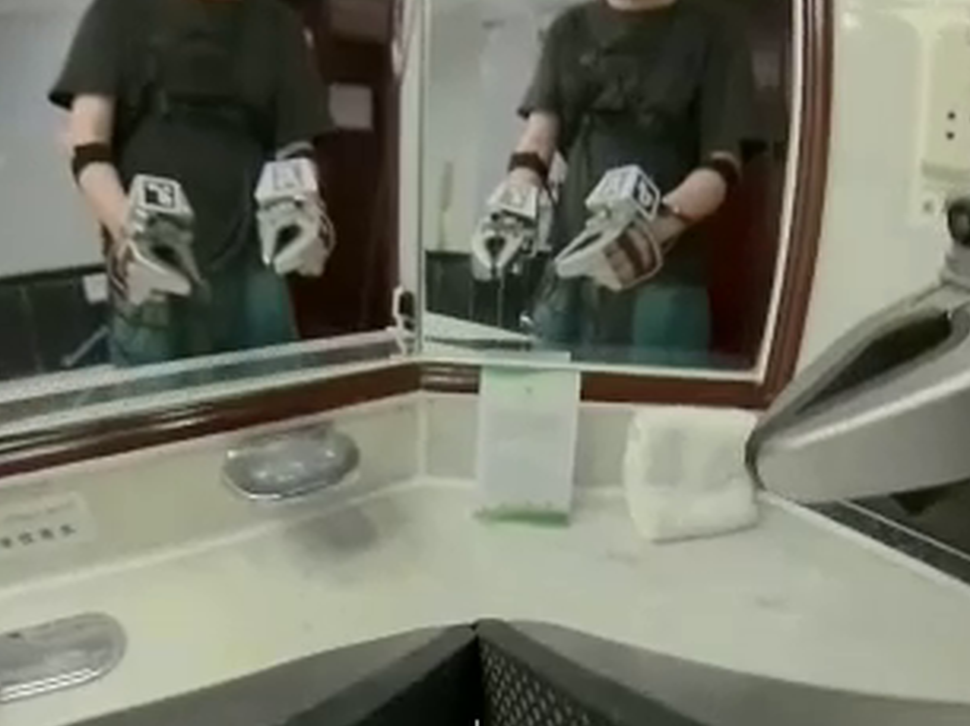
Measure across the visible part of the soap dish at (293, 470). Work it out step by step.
Actual span ≈ 10.7 cm
Edge pixels: (227, 477), (357, 448)
Span in pixels = √((357 - 227)² + (477 - 448)²) = 133 px
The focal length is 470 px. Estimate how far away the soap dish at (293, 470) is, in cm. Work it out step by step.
Depth = focal length · actual span / span in pixels = 470 · 10.7 / 133 = 37.8 cm
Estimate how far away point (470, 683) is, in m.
0.098
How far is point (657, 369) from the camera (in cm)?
45.0
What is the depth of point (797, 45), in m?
0.338
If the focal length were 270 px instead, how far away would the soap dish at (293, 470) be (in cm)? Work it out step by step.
Depth = focal length · actual span / span in pixels = 270 · 10.7 / 133 = 21.7 cm
